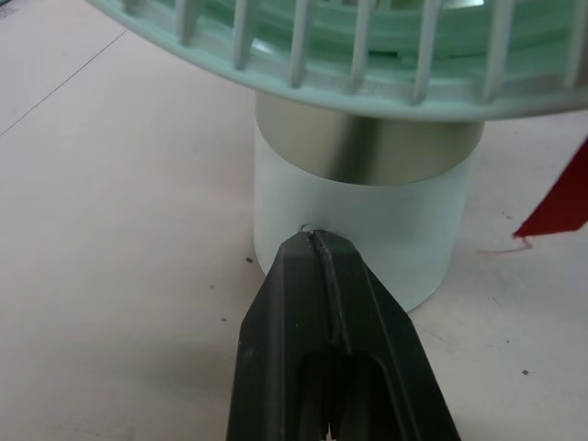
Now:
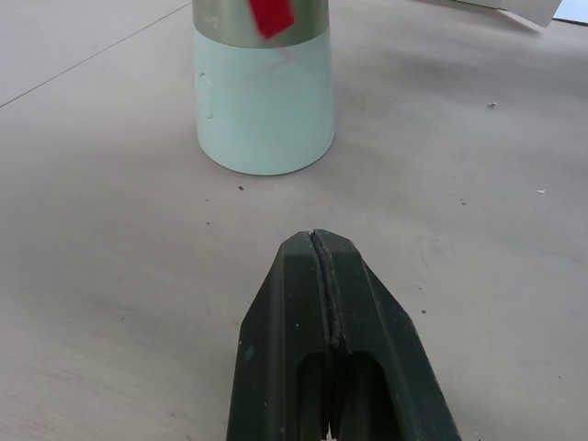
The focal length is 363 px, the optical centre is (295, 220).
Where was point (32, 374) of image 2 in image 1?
out of view
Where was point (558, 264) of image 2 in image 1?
out of view
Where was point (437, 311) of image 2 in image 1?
[544, 374]
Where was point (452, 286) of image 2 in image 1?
[544, 332]
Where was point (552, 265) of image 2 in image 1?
out of view
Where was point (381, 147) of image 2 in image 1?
hidden
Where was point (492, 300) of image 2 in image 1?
out of view
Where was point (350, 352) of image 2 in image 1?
on the gripper
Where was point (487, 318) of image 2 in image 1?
out of view
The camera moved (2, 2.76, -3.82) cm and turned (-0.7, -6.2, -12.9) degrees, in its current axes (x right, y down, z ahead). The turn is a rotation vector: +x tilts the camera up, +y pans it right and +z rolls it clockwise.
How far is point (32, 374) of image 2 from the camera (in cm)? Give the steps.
Match in image 1: out of view, so can't triangulate
Estimated depth ≈ 12.1 cm
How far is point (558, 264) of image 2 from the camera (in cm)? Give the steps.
Match in image 1: out of view, so can't triangulate
Estimated depth ≈ 15.6 cm
